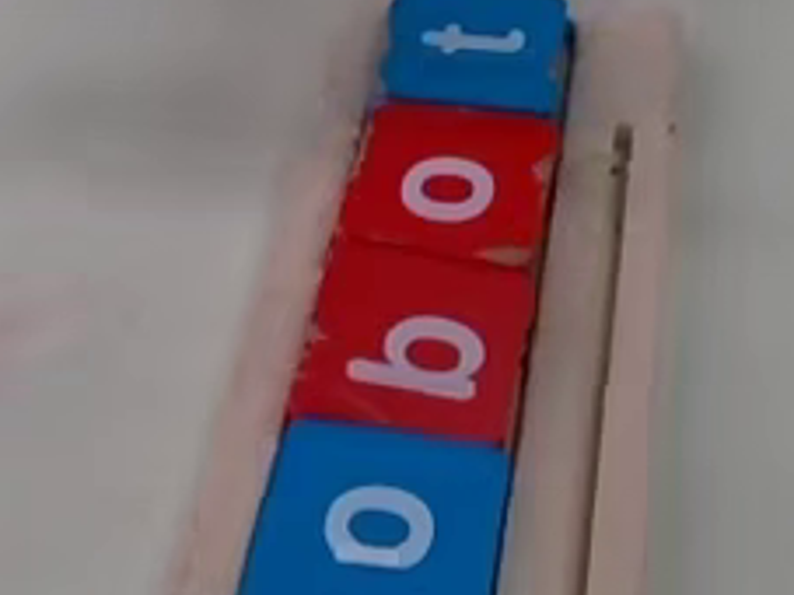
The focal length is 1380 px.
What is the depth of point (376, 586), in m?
0.172
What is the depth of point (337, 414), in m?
0.188
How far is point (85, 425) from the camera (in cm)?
19.7
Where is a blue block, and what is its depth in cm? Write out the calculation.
Location: (376, 537)
Opposite edges: (259, 515), (497, 553)
Span in pixels = √((497 - 259)² + (553 - 515)²) = 241 px
Real span ≈ 3.1 cm
Distance = focal length × real span / span in pixels = 1380 × 3.1 / 241 = 17.8 cm
